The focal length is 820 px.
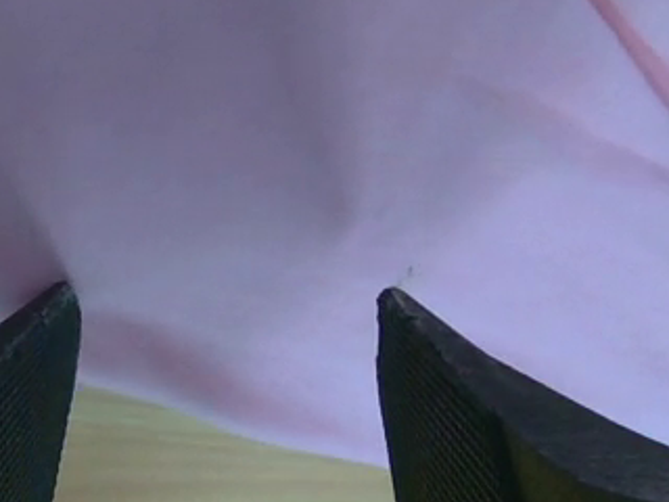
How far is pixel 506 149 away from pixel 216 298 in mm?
65

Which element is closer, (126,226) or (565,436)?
(565,436)

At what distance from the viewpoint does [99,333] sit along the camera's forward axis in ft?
0.528

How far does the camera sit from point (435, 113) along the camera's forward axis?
151 millimetres

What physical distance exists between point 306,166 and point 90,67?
44mm

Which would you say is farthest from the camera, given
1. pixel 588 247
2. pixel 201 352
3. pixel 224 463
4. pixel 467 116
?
pixel 224 463

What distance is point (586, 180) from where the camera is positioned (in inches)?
7.06

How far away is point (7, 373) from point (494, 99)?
0.325 feet

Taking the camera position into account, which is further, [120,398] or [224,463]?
[224,463]

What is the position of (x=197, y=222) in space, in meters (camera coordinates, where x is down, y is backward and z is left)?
(-0.005, -0.149, 0.025)

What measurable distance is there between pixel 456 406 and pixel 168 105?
66 mm

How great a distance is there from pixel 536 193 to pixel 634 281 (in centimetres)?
5.0

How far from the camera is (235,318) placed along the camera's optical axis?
0.171 metres

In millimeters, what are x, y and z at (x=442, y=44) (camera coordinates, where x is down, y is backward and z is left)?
(-35, -140, -18)

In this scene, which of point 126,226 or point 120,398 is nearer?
point 126,226

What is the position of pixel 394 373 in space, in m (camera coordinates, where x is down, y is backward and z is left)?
(0.020, -0.135, -0.009)

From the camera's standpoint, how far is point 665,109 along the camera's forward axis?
0.562 ft

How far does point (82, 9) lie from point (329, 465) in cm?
16.3

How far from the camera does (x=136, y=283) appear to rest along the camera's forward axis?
15.5 cm

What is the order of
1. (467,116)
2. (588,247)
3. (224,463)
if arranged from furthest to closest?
(224,463), (588,247), (467,116)

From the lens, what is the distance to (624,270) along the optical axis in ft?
0.677

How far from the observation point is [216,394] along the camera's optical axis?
18.7 centimetres

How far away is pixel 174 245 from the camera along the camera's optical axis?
0.151m
